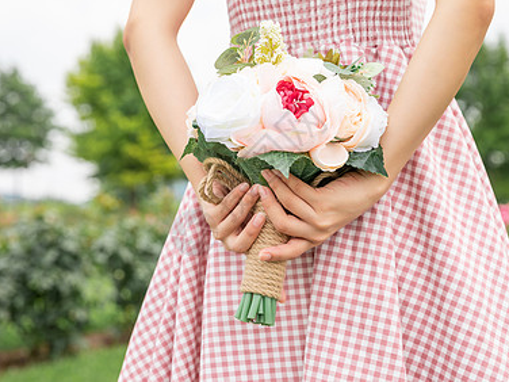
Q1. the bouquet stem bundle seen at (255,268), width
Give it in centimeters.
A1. Probably around 5.2 centimeters.

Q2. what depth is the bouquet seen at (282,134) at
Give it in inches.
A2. Depth: 40.5 inches.

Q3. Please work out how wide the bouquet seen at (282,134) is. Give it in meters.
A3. That'd be about 0.233 meters.

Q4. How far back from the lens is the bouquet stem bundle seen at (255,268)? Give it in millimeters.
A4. 1108 millimeters or so.

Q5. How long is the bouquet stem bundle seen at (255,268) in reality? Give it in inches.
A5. Best guess, 8.4 inches.

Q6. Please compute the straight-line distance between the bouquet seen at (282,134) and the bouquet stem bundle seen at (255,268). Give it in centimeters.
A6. Around 18.1 centimeters, point to point.

